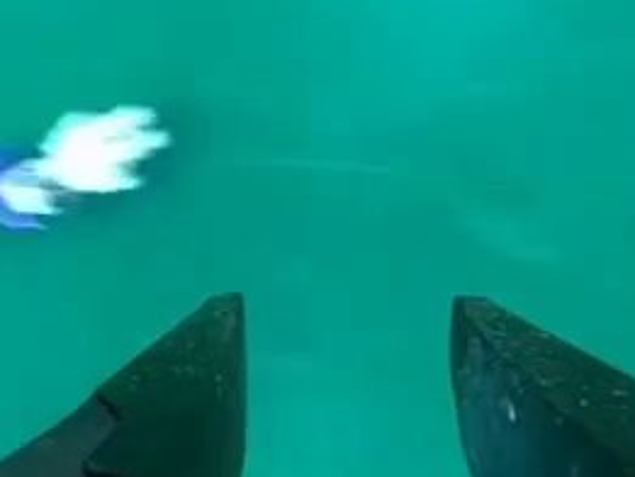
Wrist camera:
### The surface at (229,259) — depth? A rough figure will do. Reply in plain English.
That's 195 mm.

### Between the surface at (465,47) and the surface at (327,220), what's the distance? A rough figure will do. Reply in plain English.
Estimated: 53 mm.

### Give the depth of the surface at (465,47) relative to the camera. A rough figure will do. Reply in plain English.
I'd estimate 187 mm.

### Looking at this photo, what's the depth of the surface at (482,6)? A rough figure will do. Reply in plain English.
About 185 mm.

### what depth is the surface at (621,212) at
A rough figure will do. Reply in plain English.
Looks like 200 mm.

